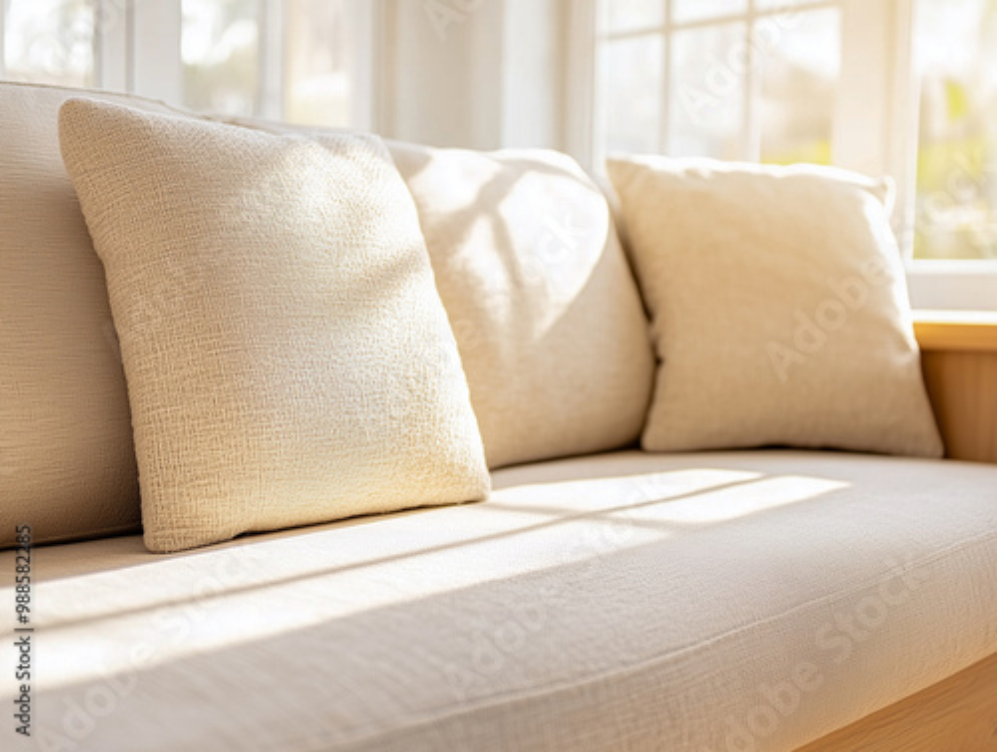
Looking at this photo, is the window pane at (798, 86) or the textured throw pillow at (272, 324) farther from where the picture was taken? Answer: the window pane
What's the distance to the surface at (270, 443) from the camera position? Answer: 6.7 feet
Estimate the distance that separates the window pane at (798, 86) and the textured throw pillow at (272, 324). Answer: 5.1 feet
Which is closer to the camera if you compare the surface at (758, 346) and the surface at (134, 158)? Answer: the surface at (134, 158)
Quick one: depth of the surface at (878, 539)? Answer: 7.0 feet
